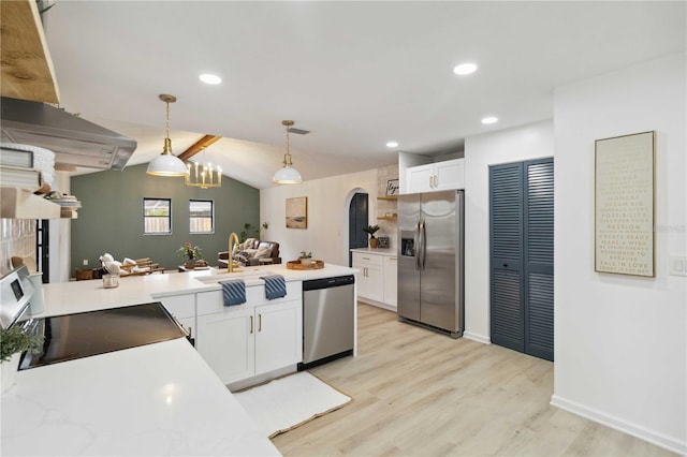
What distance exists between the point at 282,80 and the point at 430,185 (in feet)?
8.41

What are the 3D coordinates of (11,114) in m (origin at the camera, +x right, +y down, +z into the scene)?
(-1.20, -0.41, 1.23)

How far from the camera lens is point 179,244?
911cm

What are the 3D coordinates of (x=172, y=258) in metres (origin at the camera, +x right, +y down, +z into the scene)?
(-4.52, 0.78, 8.98)

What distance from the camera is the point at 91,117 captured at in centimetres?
333

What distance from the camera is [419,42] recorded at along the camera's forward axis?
1.88 metres

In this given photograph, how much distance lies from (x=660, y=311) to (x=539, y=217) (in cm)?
143

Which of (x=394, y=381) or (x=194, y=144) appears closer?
(x=394, y=381)

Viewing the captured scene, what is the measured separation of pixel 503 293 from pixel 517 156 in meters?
1.46

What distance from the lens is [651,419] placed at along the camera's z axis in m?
2.11

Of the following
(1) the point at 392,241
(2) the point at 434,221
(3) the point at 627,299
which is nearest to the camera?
(3) the point at 627,299

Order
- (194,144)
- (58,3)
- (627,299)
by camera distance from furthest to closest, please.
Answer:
(194,144), (627,299), (58,3)

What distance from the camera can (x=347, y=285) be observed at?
11.1 ft

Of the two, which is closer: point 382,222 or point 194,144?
point 382,222

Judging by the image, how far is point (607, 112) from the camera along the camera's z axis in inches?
88.9

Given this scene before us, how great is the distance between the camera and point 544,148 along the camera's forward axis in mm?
3301

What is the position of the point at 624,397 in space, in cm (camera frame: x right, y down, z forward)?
(183, 110, 221)

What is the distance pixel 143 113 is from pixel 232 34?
1.72m

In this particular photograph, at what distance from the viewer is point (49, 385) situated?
1006 mm

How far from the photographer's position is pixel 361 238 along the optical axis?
287 inches

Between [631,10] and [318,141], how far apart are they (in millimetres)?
3023

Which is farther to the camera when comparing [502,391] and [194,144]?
[194,144]

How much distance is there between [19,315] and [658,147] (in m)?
3.49
